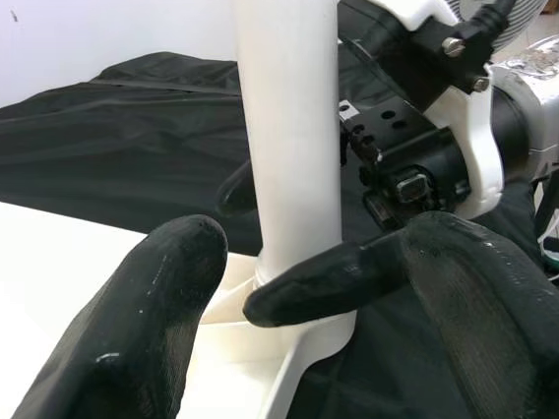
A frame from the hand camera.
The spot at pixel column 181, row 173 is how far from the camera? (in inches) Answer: It's about 14.4 in away.
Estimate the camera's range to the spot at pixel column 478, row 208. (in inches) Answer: Looks like 6.4 in.
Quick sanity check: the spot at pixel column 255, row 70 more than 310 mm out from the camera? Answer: Nope.
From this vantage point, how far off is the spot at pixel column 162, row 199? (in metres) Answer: 0.332 m from the camera.
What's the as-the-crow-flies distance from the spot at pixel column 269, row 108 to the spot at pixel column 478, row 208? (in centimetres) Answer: Roughly 9.6 cm in a straight line.
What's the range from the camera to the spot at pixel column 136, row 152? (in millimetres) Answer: It's roughly 407 mm from the lens.
